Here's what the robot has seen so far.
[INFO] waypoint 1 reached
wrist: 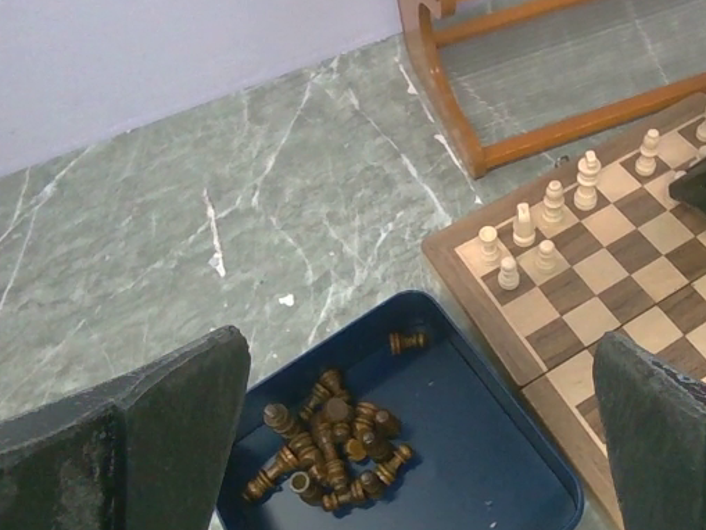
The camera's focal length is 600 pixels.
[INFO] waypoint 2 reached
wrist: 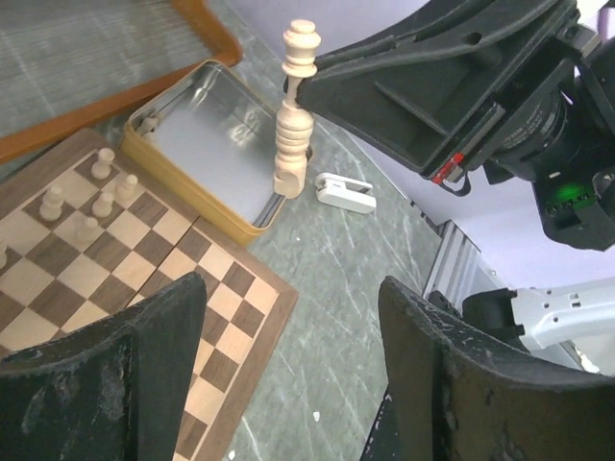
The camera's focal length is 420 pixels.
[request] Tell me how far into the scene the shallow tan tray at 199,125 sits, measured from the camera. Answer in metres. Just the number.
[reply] 0.534
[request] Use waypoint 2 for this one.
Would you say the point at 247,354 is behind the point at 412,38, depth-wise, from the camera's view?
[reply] Yes.
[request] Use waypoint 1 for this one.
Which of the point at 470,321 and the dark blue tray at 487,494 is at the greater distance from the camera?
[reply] point at 470,321
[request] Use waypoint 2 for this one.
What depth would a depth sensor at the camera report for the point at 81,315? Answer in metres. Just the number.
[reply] 0.339
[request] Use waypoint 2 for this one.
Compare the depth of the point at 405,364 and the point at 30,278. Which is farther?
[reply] point at 30,278
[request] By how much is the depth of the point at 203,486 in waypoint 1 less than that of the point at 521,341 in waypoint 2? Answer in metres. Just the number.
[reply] 0.356
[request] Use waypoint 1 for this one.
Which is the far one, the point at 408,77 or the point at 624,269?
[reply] point at 408,77
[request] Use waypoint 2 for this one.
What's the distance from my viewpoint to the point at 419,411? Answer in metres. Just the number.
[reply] 0.094
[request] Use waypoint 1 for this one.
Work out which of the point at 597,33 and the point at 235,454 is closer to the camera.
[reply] point at 235,454
